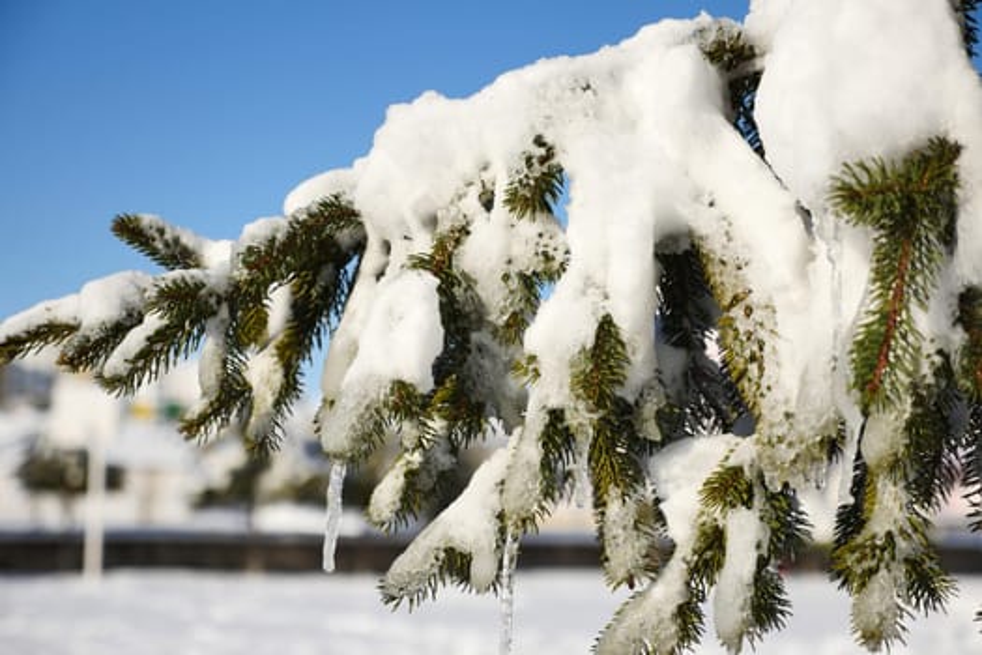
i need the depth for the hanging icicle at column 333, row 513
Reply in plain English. It's 108.0 cm away.
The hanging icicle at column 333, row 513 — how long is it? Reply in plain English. It's 8.3 cm long.
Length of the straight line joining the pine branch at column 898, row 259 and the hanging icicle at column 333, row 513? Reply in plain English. Close to 47.0 cm.
